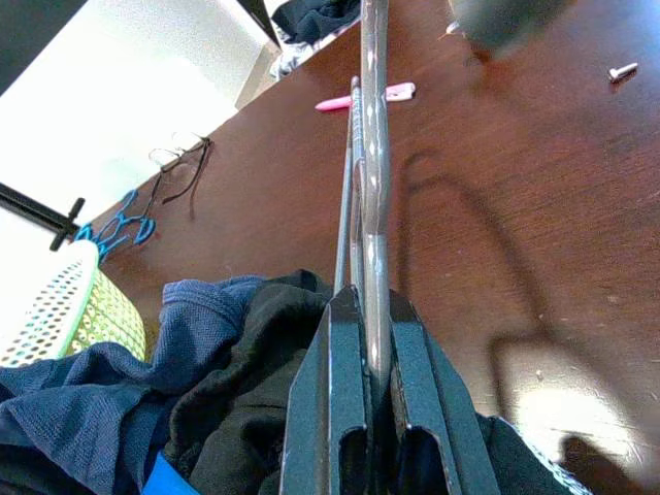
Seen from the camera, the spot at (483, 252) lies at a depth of 221 millimetres.
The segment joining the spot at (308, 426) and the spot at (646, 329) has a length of 154 millimetres.
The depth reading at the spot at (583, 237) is 192 millimetres.
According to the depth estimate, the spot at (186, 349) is 223 millimetres from the camera.
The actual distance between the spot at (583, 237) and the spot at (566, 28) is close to 160 millimetres.
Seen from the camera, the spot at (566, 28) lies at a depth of 268 millimetres.
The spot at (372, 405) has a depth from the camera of 74 millimetres.
